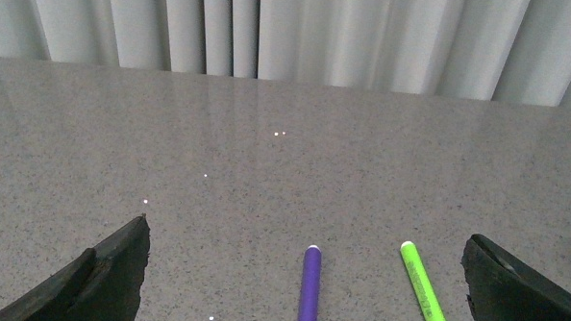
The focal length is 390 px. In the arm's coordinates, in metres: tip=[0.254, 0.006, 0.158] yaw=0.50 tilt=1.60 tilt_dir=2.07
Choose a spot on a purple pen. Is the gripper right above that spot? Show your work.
Purple pen: at (307, 300)
Spot straight below the gripper: below the picture
Error right in the picture ≈ 0.025 m
Error up in the picture ≈ 0.142 m
Picture right, in the arm's axes = (cos(yaw), sin(yaw)) = (cos(0.50), sin(0.50)) = (0.878, 0.479)
Picture up, in the arm's axes = (-sin(yaw), cos(yaw)) = (-0.479, 0.878)
Move = error right × picture right + error up × picture up = 0.025 × (0.878, 0.479) + 0.142 × (-0.479, 0.878) = (-0.046, 0.137) m
New position = tip + move = (0.254, 0.006) + (-0.046, 0.137) = (0.208, 0.143) m
Length of the move = √((-0.046)² + 0.137²) = 0.145 m
Lined up (within 0.02 m)? 0.145 ≥ 0.02, so no
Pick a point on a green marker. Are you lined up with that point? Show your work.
Green marker: at (429, 306)
Spot straight below the gripper: below the picture
Error right in the picture ≈ 0.126 m
Error up in the picture ≈ 0.137 m
Picture right, in the arm's axes = (cos(yaw), sin(yaw)) = (cos(0.50), sin(0.50)) = (0.878, 0.479)
Picture up, in the arm's axes = (-sin(yaw), cos(yaw)) = (-0.479, 0.878)
Move = error right × picture right + error up × picture up = 0.126 × (0.878, 0.479) + 0.137 × (-0.479, 0.878) = (0.045, 0.181) m
New position = tip + move = (0.254, 0.006) + (0.045, 0.181) = (0.299, 0.187) m
Length of the move = √(0.045² + 0.181²) = 0.187 m
Lined up (within 0.02 m)? 0.187 ≥ 0.02, so no
